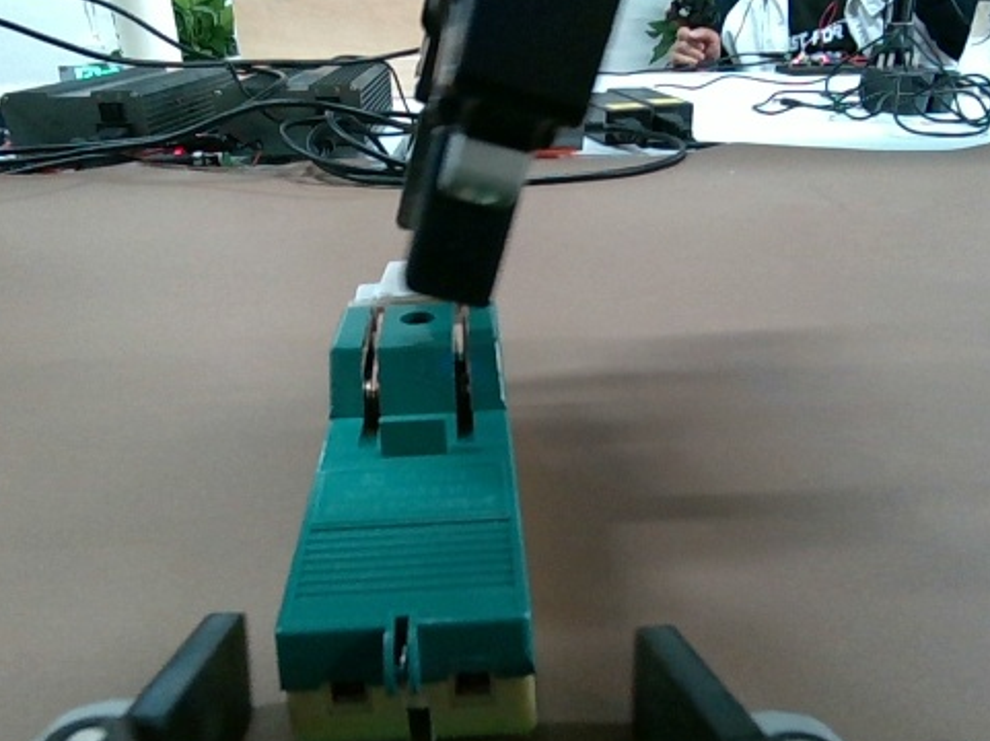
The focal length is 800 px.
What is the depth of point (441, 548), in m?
0.148
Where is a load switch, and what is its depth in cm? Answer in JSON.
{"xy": [406, 569], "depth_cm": 14.4}
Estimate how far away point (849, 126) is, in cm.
73.5
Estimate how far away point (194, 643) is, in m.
0.138
